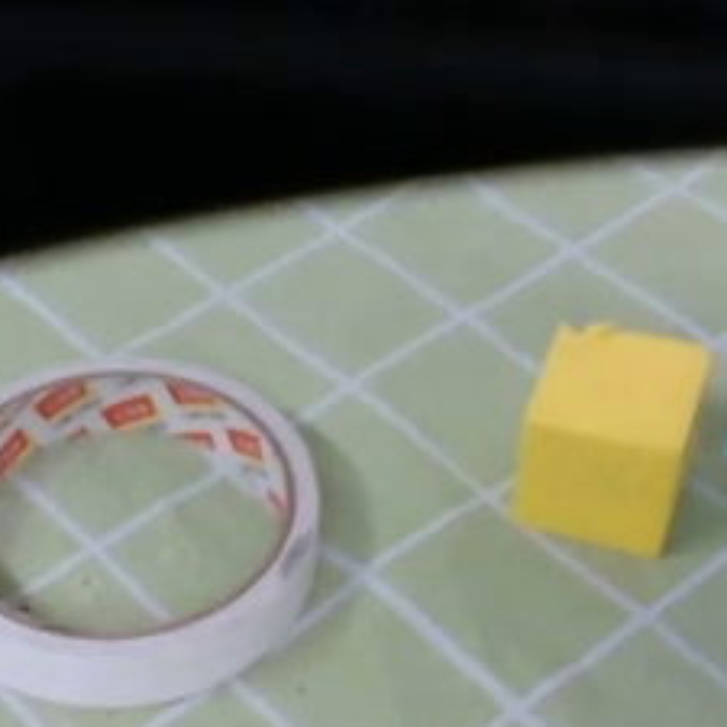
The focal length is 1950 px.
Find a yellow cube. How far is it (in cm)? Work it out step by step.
Pixel: (618, 392)
Opposite edges: (582, 538), (631, 333)
Apparent size = √((631 - 582)² + (538 - 333)²) = 211 px
Physical size ≈ 5.0 cm
Depth = focal length · physical size / apparent size = 1950 · 5.0 / 211 = 46.2 cm
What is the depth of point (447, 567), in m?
0.46
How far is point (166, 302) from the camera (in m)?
0.54
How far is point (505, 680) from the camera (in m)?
0.44
